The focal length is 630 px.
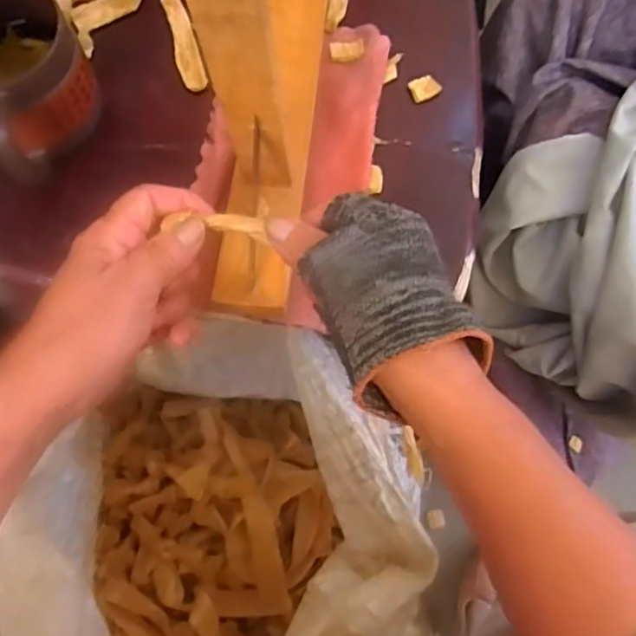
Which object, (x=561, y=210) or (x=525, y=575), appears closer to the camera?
(x=525, y=575)

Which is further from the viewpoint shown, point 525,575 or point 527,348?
point 527,348

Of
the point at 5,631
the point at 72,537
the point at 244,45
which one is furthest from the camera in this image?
the point at 72,537

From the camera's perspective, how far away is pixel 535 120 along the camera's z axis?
1.800 ft

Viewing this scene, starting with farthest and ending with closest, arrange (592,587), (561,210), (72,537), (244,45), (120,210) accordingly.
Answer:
(561,210) → (72,537) → (120,210) → (244,45) → (592,587)

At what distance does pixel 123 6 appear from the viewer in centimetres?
48.5

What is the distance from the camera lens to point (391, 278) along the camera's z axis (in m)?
0.280

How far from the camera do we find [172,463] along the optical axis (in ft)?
1.861

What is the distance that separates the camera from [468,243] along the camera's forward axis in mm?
412

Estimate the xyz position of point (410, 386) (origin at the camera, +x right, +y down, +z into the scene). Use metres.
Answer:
(0.041, 0.030, 0.276)

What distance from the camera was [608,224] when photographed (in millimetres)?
496

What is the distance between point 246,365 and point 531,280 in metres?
0.263

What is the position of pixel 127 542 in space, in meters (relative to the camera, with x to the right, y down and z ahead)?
(-0.177, 0.210, 0.586)

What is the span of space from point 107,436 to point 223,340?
17.5 centimetres

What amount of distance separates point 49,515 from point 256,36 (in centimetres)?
34.2

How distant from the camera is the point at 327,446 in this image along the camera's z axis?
44.5 cm

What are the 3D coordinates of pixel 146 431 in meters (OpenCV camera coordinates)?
(-0.163, 0.108, 0.594)

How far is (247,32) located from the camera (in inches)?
11.25

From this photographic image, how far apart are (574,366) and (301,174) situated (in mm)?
323

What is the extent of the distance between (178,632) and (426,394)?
0.430m

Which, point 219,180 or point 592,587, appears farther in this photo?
point 219,180

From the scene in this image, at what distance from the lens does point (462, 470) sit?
0.275 metres

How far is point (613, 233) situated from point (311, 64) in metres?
0.267
